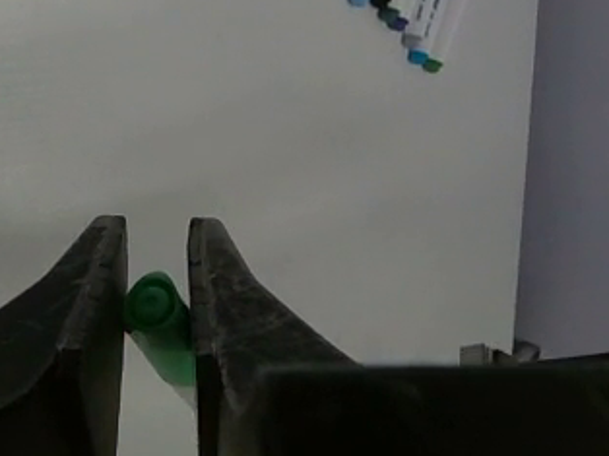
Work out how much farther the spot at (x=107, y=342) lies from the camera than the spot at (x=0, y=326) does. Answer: 0.023m
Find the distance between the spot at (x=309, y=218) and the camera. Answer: 0.472m
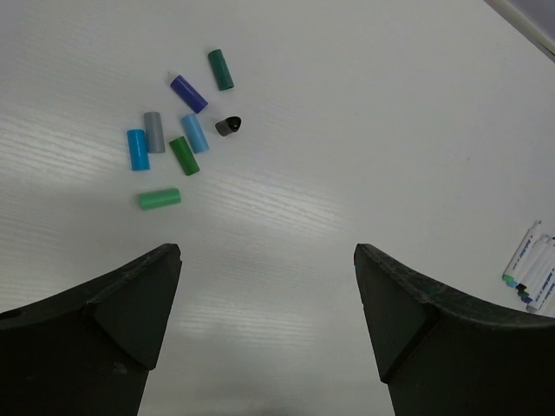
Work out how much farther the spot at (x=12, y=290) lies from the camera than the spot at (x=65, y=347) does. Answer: 0.157m
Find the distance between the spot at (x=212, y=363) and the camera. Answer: 0.297m
